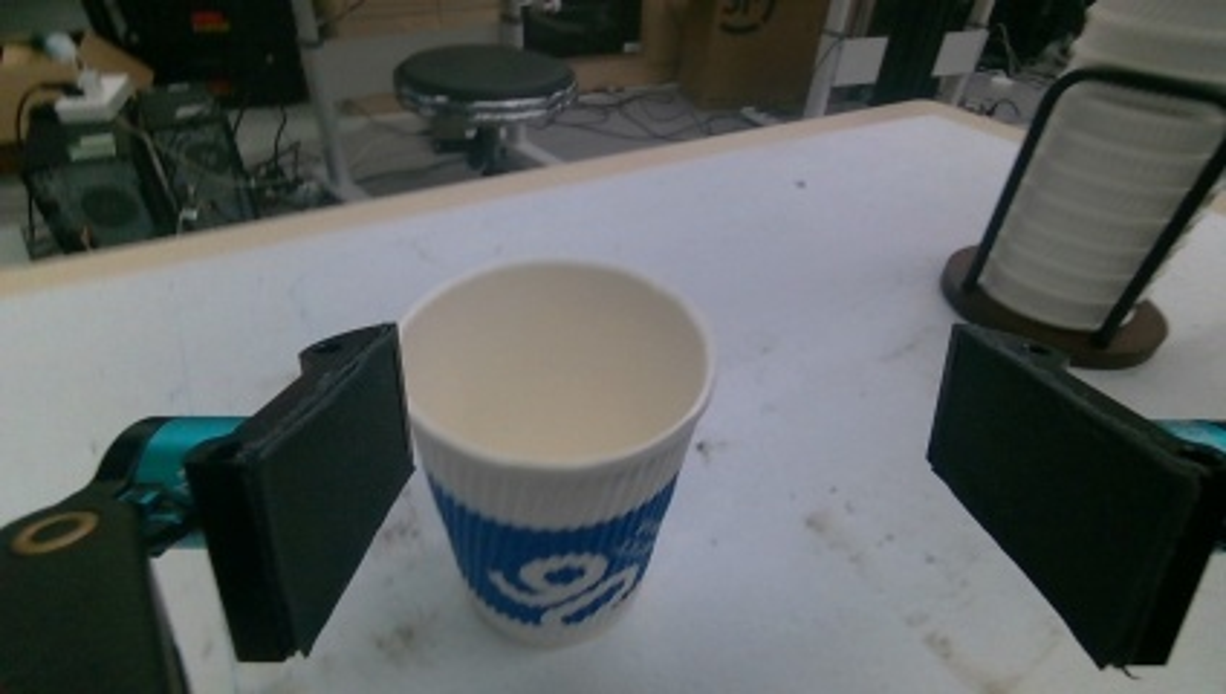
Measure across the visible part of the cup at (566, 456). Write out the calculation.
Real size ≈ 11.1 cm
Edge pixels: (549, 260), (582, 637)
Size in pixels = √((582 − 549)² + (637 − 260)²) = 378 px
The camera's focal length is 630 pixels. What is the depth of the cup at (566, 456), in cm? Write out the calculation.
Depth = focal length × real size / size in pixels = 630 × 11.1 / 378 = 18.5 cm
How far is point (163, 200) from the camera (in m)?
1.291
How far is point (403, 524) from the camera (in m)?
0.219
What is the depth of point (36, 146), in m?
1.149
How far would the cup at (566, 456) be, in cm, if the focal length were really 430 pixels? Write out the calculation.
Depth = focal length × real size / size in pixels = 430 × 11.1 / 378 = 12.6 cm
